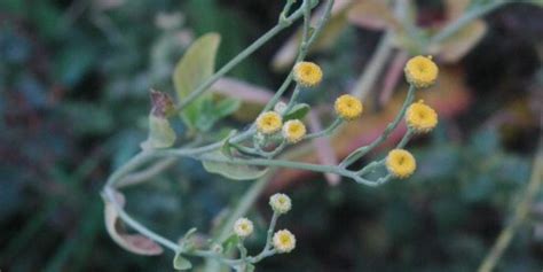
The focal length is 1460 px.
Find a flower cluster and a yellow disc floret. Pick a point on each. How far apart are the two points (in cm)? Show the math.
Flower cluster: at (278, 236), depth ≈ 33.1 cm
Yellow disc floret: at (420, 71), depth ≈ 32.7 cm
Difference across the image ≈ 4.9 cm
Depth difference = 33.1 - 32.7 = 0.4 cm
Distance = sqrt(difference across the image^2 + depth difference^2) = sqrt(4.9^2 + 0.4^2) = 4.9 cm
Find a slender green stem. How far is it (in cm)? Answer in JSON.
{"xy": [383, 136], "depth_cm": 33.0}
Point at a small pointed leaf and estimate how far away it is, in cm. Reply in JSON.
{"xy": [233, 169], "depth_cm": 36.8}
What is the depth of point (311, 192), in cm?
52.2
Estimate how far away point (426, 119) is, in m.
0.33
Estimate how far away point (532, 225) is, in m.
0.49
